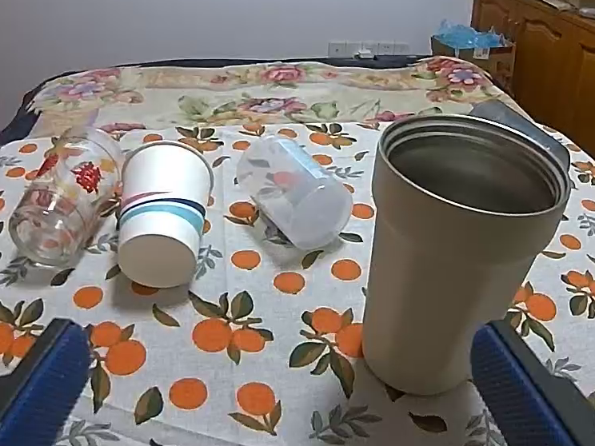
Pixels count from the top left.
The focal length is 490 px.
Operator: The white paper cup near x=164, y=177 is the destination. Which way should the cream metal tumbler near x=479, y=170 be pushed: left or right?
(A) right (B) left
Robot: (B) left
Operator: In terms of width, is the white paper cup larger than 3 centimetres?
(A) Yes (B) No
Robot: (A) Yes
